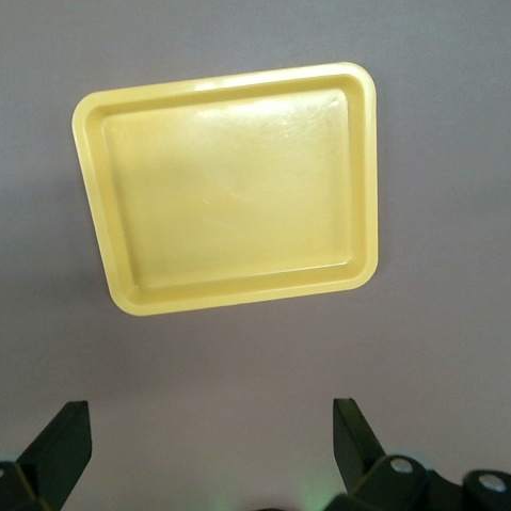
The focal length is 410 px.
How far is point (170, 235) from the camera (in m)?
0.515
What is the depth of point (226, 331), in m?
0.558
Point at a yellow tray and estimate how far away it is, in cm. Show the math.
Location: (232, 187)
Endpoints: (90, 207), (377, 172)
Apparent size = sqrt((377 - 90)^2 + (207 - 172)^2) = 289 px
Actual size ≈ 33.5 cm
Depth = focal length * actual size / apparent size = 410 * 33.5 / 289 = 47.5 cm
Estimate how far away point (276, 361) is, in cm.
57.5
